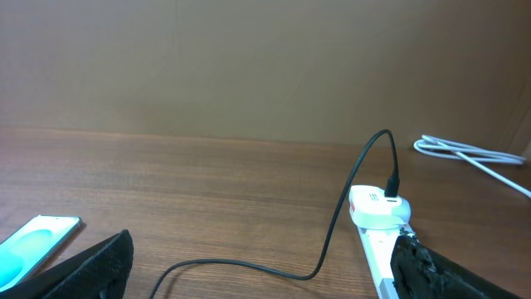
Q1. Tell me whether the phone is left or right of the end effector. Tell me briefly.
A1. Left, that's it.

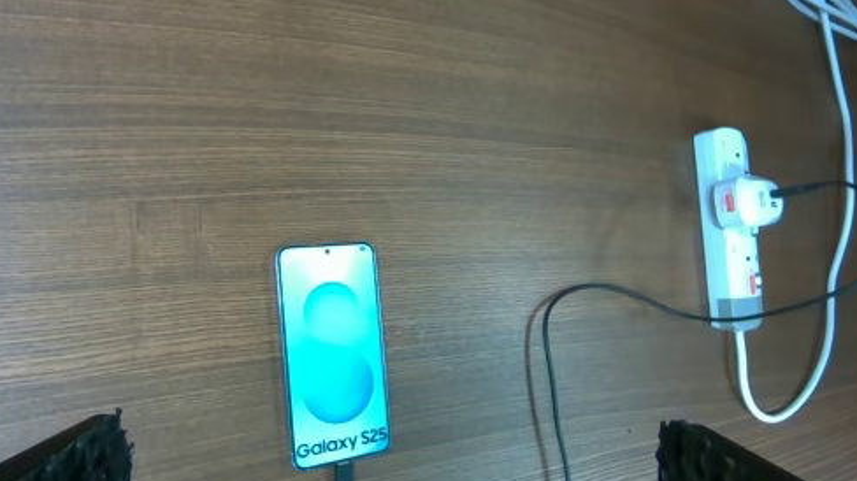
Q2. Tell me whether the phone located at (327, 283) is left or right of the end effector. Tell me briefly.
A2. Left, that's it.

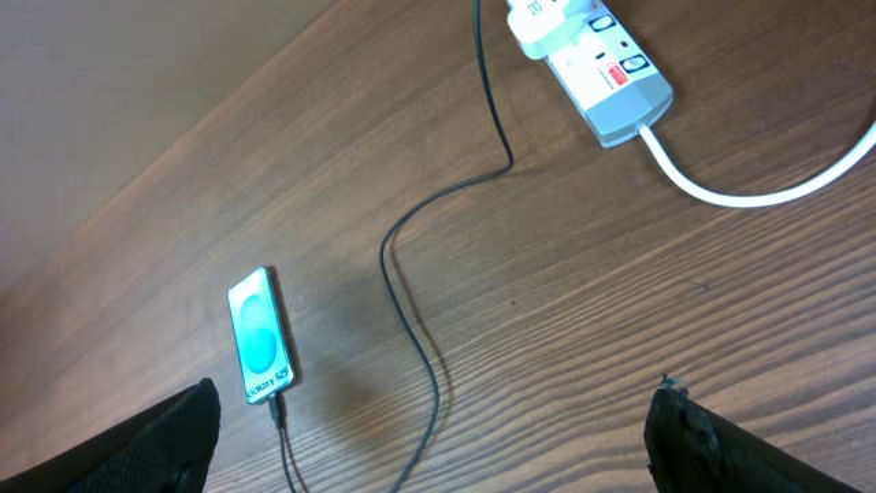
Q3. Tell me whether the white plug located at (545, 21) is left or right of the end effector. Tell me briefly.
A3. Right, that's it.

